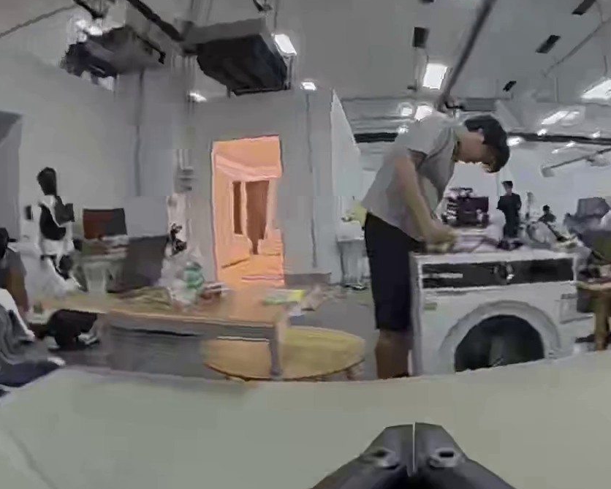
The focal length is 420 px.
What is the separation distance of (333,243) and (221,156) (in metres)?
2.237

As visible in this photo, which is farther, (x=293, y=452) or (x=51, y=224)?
(x=51, y=224)

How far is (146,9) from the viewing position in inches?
166.78

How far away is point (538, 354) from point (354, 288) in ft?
15.578

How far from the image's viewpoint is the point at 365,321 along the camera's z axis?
13.651ft

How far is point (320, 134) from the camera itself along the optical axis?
632.9cm

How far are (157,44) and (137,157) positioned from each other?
5.440 ft

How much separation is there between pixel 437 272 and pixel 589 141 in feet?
25.454

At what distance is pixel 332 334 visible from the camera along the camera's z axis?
2124mm

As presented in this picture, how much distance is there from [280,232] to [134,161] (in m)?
2.479

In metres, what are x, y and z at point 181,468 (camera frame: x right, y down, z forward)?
(-0.240, 0.391, 0.669)

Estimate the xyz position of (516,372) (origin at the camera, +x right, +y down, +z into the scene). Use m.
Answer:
(0.560, 0.357, 0.996)

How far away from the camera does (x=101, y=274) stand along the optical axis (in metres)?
1.458

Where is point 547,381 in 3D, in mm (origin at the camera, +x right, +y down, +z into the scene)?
(599, 359, 892)

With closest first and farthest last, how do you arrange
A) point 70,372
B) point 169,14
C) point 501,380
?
point 501,380, point 70,372, point 169,14

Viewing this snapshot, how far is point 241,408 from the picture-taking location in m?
0.941

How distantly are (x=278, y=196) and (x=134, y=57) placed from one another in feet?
9.786

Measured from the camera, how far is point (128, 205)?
5.866 meters

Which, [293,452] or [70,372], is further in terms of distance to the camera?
[70,372]

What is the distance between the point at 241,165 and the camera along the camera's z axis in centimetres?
649.2

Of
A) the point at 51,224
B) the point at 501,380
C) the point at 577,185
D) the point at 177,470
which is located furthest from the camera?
the point at 577,185

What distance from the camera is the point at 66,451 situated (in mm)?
693

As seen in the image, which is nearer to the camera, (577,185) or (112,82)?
(112,82)
